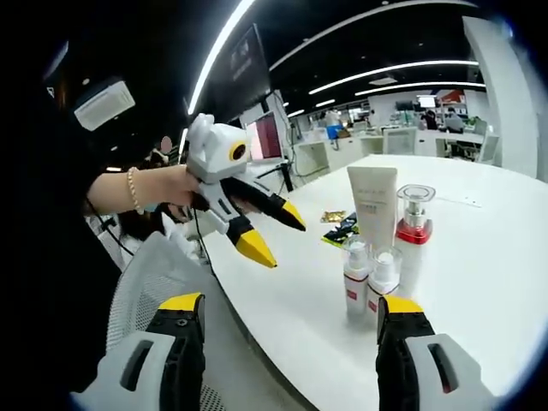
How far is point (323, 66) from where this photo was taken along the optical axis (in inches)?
126.91

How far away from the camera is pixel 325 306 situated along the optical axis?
0.246 m

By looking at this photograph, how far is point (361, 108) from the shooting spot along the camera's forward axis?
14.786 feet

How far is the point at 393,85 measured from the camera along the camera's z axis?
3.713 m

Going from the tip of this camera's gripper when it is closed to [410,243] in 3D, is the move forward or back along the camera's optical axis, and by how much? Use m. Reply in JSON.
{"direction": "forward", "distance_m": 0.021}

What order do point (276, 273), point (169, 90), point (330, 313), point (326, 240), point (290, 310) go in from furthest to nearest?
point (169, 90) > point (326, 240) > point (276, 273) > point (290, 310) > point (330, 313)

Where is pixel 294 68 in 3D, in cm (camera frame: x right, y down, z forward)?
(22.6, -343.9, 327.5)

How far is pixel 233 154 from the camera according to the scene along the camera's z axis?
8.00 inches

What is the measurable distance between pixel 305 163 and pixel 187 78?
2.988m

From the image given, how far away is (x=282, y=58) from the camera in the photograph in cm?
275.1

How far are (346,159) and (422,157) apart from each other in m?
2.024

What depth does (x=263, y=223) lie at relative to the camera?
58.9 cm

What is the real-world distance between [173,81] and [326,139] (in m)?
3.017

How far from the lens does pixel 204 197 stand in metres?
0.202

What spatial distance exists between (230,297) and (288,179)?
0.796 m

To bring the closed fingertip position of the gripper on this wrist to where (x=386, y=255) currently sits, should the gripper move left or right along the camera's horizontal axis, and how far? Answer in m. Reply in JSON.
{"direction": "right", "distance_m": 0.083}

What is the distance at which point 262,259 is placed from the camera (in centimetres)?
19.2

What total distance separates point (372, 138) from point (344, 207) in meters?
2.258

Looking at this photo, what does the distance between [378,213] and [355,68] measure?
517.1cm

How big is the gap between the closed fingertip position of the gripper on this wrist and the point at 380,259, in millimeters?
80

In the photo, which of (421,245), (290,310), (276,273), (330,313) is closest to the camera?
(421,245)

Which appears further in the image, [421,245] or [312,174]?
[312,174]

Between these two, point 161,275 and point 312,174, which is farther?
point 312,174

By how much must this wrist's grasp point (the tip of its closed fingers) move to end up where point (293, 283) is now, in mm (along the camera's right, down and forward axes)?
(3, 72, 185)

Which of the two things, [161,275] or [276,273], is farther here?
[276,273]

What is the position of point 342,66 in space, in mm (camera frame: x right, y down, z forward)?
(1422, -3653, 3200)

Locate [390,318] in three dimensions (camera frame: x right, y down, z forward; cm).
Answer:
(5.3, 5.3, 6.8)
